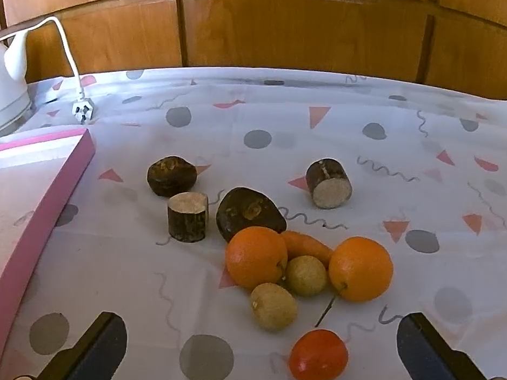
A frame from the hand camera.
So between the orange seen at (359,268) and the red tomato seen at (320,357), which one is the smaller item in reality?
Answer:
The red tomato.
Which way in the image, up or down, should the robot move the carrot to put it at the red tomato seen at (320,357)?
Answer:
Down.
In image coordinates, is the orange seen at (359,268) located right or left of the small pale yellow fruit seen at (275,310)?
Answer:
Right.
Hey, can you tell me if the small pale yellow fruit seen at (275,310) is narrower than 4 cm? Return a boolean.
Answer:
True
Using the wrist camera's axes, express the position of the carrot seen at (299,244) relative to the small pale yellow fruit seen at (275,310) as left/right, up/down and forward/back distances.
Answer:
Right by 1.8 cm, up by 3.3 cm, forward by 4.2 cm.
If the gripper picked up the red tomato seen at (320,357), would it bring it closer to the camera or farther from the camera to place it at the carrot?
Answer:
Farther.
